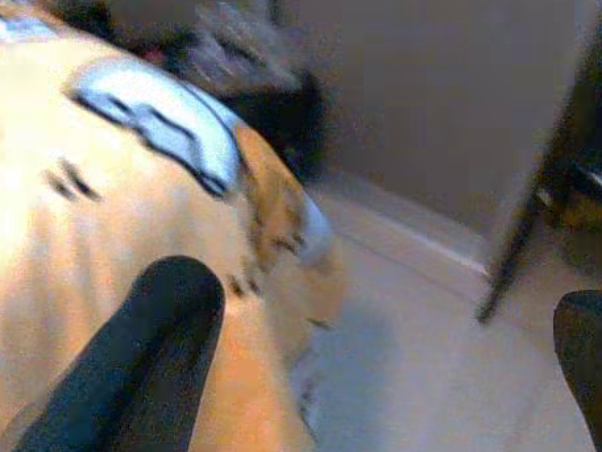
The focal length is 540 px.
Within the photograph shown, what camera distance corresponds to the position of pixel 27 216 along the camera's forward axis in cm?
26.3

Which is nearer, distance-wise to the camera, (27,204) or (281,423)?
(27,204)

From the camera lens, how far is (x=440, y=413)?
0.83 m

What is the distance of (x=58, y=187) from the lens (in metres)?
0.28

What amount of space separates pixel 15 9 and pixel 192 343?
0.40 meters

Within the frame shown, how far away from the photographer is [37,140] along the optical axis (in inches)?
11.32

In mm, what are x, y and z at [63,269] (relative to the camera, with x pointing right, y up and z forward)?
(-114, -21, 267)

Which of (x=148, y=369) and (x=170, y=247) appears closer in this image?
(x=148, y=369)

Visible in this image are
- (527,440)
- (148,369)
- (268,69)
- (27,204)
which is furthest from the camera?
(268,69)

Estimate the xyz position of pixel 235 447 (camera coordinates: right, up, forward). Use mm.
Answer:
(-45, -153, 365)

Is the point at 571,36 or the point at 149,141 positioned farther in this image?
the point at 571,36

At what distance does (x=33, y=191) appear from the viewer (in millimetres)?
271

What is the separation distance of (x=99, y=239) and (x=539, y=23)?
2.601 feet

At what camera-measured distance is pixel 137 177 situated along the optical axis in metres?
0.30

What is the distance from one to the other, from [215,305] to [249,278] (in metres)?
0.26

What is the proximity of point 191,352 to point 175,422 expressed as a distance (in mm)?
11

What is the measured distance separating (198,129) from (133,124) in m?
0.04

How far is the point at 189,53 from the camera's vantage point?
3.588ft

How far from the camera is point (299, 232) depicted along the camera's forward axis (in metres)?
0.50

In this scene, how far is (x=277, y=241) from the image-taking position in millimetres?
423

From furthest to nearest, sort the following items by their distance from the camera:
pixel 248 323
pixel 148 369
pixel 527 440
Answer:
pixel 527 440 → pixel 248 323 → pixel 148 369

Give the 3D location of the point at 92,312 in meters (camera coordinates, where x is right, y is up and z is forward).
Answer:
(-0.104, -0.044, 0.277)

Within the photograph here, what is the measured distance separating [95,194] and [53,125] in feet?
0.15
